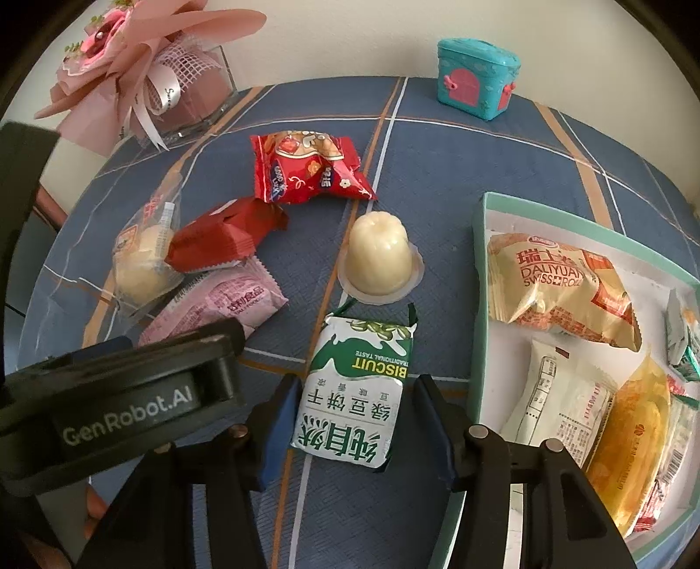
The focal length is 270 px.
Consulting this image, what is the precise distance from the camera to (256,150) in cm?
14.5

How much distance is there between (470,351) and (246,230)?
0.13 metres

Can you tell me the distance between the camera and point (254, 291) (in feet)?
0.40

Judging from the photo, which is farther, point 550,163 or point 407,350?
point 550,163

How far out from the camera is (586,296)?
0.304 feet

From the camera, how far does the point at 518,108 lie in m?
0.22

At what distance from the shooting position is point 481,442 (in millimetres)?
68

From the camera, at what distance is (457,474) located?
0.06 metres

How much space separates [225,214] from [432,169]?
14.7 centimetres

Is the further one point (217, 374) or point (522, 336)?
point (522, 336)

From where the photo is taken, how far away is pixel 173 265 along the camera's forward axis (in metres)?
0.12

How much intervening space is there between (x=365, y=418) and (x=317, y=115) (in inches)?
10.87

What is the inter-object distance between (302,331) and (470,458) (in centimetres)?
10.3

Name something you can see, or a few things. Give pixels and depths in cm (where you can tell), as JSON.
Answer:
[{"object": "jelly cup", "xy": [378, 258], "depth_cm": 12.1}, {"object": "teal toy box", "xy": [477, 76]}, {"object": "teal-rimmed tray", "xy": [479, 280]}, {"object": "glass container", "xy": [216, 96]}]

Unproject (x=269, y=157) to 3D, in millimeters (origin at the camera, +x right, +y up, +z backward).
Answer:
(-52, 92, -139)

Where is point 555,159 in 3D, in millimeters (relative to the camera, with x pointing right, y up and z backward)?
(194, 144, -175)

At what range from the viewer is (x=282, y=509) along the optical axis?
106mm

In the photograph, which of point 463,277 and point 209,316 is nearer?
point 209,316
